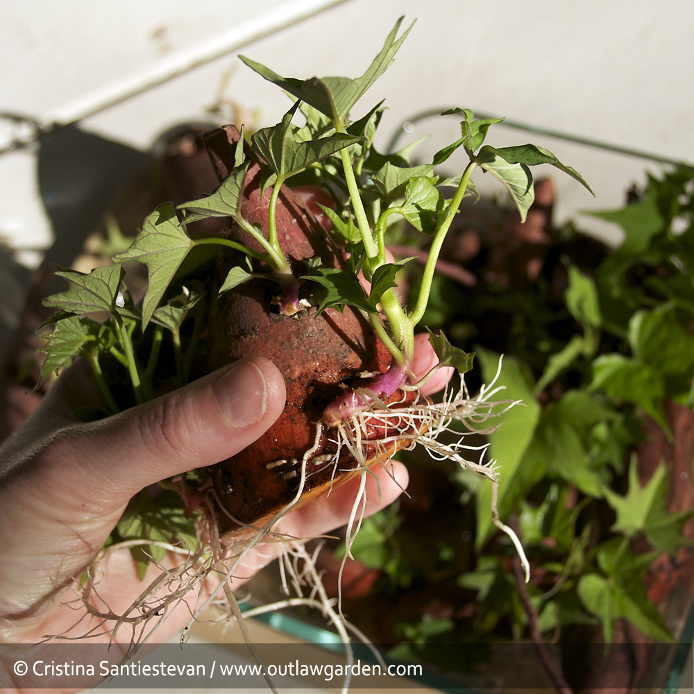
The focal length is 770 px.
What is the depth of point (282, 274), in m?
0.206
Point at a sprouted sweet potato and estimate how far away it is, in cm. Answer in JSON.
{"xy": [292, 320], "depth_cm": 20.9}
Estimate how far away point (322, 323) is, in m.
0.209
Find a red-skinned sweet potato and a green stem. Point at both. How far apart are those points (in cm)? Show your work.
Red-skinned sweet potato: pixel (289, 348), depth ≈ 20.9 cm
Green stem: pixel (373, 263), depth ≈ 20.3 cm
Offset in the image plane ≈ 3.2 cm
Depth offset = 20.9 − 20.3 = 0.6 cm
Total distance = √(offset in the image plane² + depth offset²) = √(3.2² + 0.6²) = 3.3 cm
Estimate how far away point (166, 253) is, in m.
0.198
